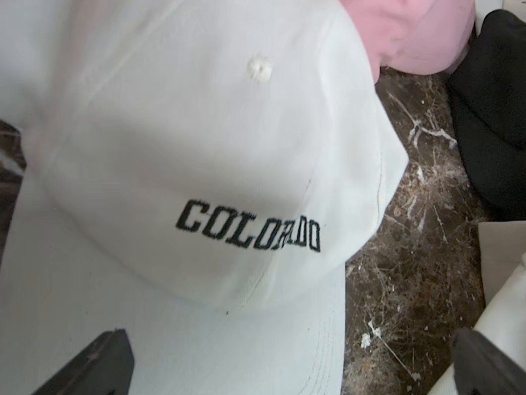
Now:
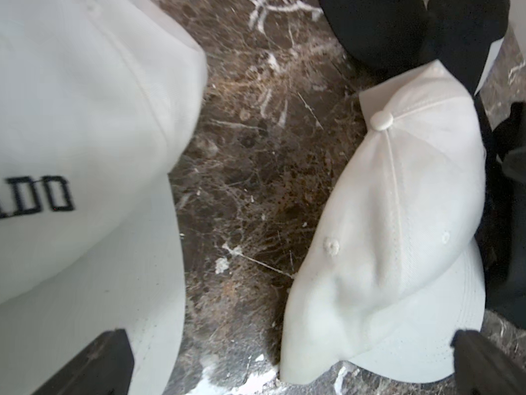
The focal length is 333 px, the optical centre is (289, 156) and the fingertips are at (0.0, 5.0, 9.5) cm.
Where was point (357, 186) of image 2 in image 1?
[511, 313]
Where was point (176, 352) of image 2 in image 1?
out of view
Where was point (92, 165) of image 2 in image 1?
[335, 221]
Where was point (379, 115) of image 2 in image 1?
out of view
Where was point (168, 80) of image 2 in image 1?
[388, 170]
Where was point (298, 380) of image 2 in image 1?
out of view
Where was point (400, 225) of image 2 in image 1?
out of view
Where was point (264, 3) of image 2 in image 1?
[419, 124]
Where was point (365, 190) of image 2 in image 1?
[519, 320]
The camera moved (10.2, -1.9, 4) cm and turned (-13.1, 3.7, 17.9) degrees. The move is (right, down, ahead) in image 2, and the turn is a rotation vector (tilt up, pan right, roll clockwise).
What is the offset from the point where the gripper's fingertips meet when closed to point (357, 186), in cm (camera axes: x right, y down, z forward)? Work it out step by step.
Match in image 1: (511, 313)
Lens distortion: small
Without the rotation = (511, 313) rotated by (13.1, -3.7, -17.9) degrees = (493, 161)
Shift in x = 493 - 357 = 136 px
Pixels from centre = 493 - 289 = 204 px
Depth = (focal length × move right - pixels from centre × move ahead) / shift = (333 × 10.2 - 204 × 4) / 136 = (3396.6 - 816) / 136 = 2580.6 / 136 = 19.0 cm
Right of the camera = (x - centre x) × depth / focal length = (357 - 289) × 19.0 / 333 = 3.9 cm
Down from the camera = (y - centre y) × depth / focal length = (186 - 156) × 19.0 / 333 = 1.7 cm
From the fingertips = (right, down, depth) - fingertips = (3.9, 1.7, 19.0) - (0.0, 5.0, 9.5) = (3.9, -3.3, 9.5) cm
Between the fingers? no
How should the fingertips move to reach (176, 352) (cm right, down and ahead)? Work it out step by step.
Match in image 1: out of view, so can't triangulate
Depth by eye ≈ 17.1 cm
Right of the camera ≈ -5.8 cm
Down from the camera ≈ 9.4 cm
From the fingertips = (right, down, depth) - fingertips = (-5.8, 9.4, 17.1) - (0.0, 5.0, 9.5) = (-5.8, 4.4, 7.6) cm
Between the fingers? no
